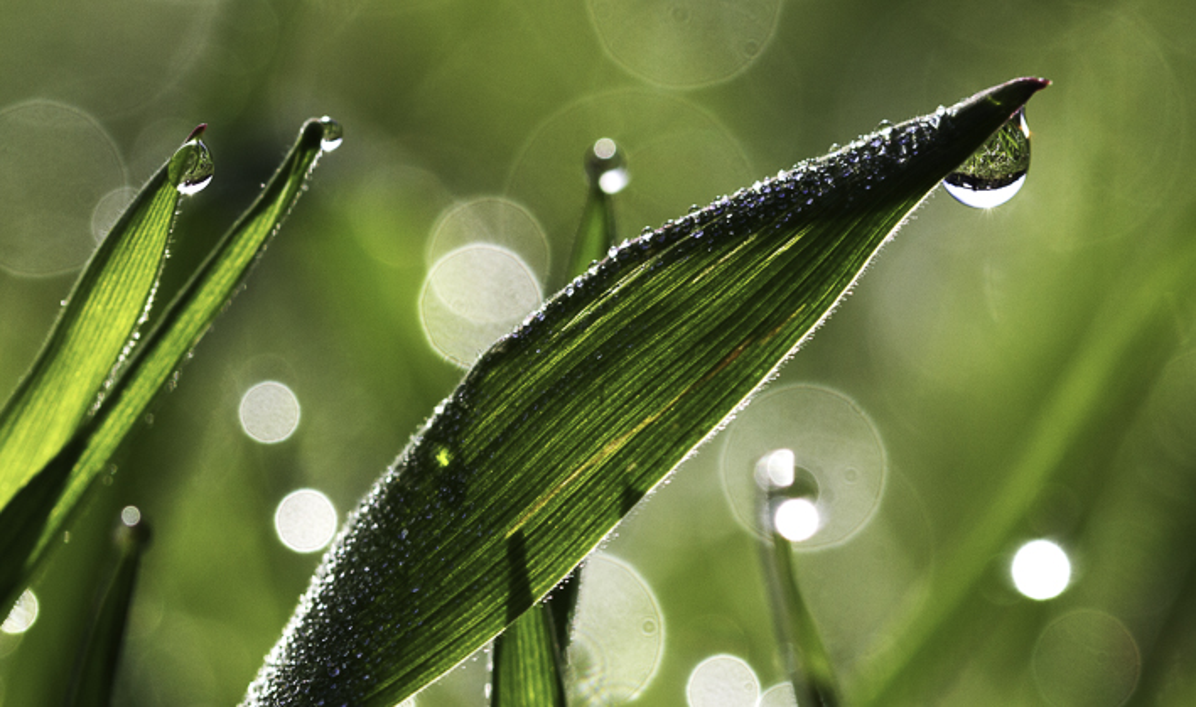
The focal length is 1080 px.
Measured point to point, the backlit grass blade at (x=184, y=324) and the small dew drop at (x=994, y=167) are 22 mm apart.
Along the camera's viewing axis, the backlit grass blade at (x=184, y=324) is 30 mm out.
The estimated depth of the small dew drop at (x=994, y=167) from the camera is 28 mm.
